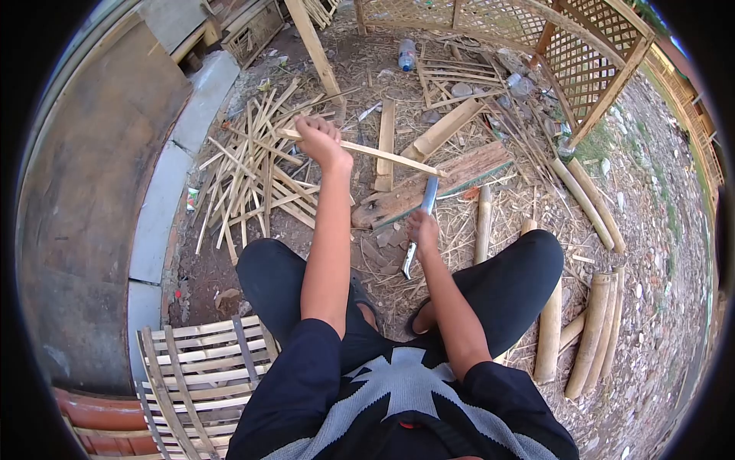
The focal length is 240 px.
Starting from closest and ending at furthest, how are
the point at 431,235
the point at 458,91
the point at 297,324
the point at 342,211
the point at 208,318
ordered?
the point at 297,324
the point at 342,211
the point at 431,235
the point at 208,318
the point at 458,91

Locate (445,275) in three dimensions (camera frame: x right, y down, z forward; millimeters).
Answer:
(154, 81, 486)

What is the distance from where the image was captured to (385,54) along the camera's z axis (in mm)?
1062

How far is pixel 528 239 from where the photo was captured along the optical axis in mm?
382

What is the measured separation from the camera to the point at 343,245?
0.378 metres

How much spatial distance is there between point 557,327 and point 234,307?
3.950 ft

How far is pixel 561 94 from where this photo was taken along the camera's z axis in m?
0.773

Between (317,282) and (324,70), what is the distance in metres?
0.831

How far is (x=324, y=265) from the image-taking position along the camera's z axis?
0.358 m

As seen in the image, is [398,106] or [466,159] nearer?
[466,159]

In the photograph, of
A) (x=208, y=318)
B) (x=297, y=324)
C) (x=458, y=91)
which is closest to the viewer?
(x=297, y=324)

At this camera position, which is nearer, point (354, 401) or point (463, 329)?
point (354, 401)

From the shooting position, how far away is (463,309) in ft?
1.365

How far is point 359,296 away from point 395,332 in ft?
0.586

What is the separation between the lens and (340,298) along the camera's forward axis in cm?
37.0

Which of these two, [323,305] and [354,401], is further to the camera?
[323,305]

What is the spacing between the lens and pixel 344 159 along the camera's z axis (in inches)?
14.26

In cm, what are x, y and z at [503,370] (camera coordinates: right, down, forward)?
(20.6, 21.2, 28.9)

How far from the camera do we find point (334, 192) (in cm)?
35.7

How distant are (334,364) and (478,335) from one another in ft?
0.867

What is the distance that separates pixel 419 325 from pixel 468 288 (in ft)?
0.829

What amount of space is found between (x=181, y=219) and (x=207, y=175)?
0.808ft

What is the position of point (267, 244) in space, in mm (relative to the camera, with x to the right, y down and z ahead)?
(-182, 12, 377)
